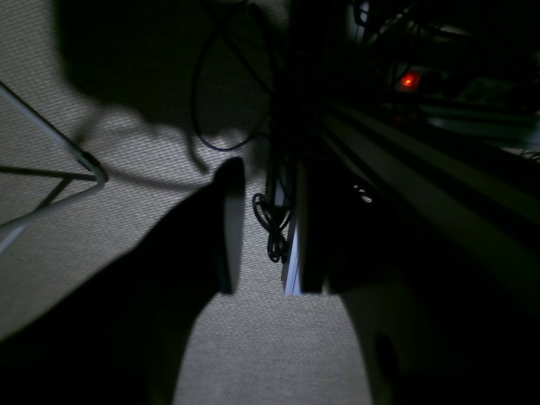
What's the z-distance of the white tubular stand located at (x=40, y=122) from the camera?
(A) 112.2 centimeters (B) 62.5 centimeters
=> B
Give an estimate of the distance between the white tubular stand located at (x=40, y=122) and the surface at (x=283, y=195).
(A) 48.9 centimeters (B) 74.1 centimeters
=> A
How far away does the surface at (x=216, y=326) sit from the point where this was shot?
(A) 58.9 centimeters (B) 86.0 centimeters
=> B
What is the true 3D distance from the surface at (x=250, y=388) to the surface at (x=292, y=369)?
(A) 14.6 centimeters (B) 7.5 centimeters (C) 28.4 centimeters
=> A
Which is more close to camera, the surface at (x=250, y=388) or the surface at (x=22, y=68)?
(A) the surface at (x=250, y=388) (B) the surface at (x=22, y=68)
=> B
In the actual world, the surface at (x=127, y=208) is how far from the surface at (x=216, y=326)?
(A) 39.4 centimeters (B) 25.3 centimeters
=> A
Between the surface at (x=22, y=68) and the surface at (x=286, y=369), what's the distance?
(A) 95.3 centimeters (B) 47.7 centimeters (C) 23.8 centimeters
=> A
